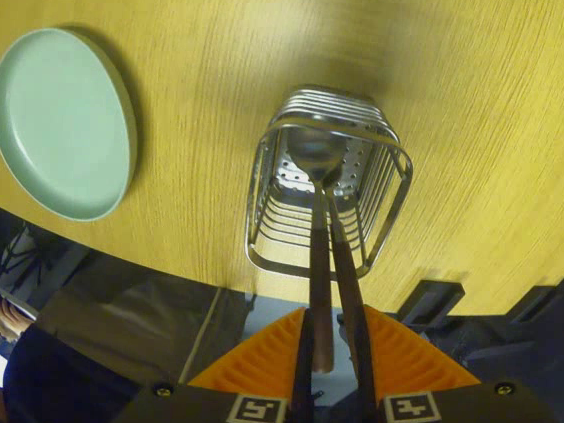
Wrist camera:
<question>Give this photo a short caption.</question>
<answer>Gripper holding utensils at a wire basket</answer>
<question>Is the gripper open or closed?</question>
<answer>The gripper is nearly closed, with its fingers around the utensil handles.</answer>
<question>Range to the pale green plate at 63,123?</question>
<answer>10.2 in.</answer>
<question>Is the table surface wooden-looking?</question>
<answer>Yes, it has wood grain.</answer>
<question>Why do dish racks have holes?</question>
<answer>The holes let water drain away so the dishes can dry.</answer>
